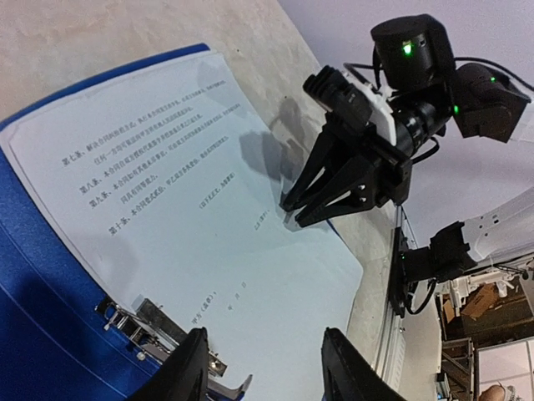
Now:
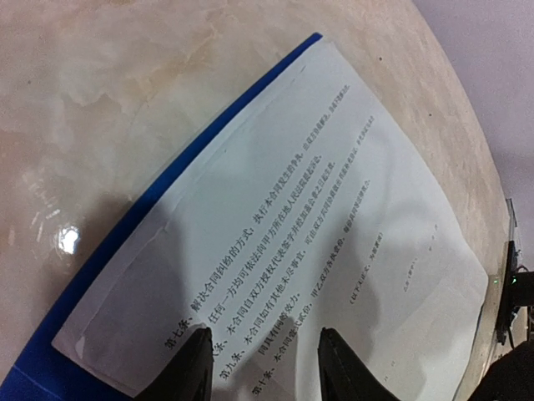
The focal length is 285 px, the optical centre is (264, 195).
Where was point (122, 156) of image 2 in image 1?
[41, 63]
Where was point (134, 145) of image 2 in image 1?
[49, 59]
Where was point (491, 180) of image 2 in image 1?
hidden
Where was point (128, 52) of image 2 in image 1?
[56, 15]
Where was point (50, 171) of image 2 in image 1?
[0, 61]
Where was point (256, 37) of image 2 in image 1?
[136, 21]
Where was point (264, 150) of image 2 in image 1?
[125, 78]
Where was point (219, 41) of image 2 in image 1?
[110, 19]
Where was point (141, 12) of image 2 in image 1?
out of view
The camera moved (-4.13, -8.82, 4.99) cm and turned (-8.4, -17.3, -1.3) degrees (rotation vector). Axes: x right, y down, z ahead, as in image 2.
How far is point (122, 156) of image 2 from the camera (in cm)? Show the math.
Match in image 1: (41, 63)
Lens distortion: too large to triangulate
Estimated depth ≈ 9.4 cm
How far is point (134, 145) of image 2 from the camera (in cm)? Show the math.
Match in image 1: (49, 59)
Lens distortion: too large to triangulate
Estimated depth ≈ 9.7 cm
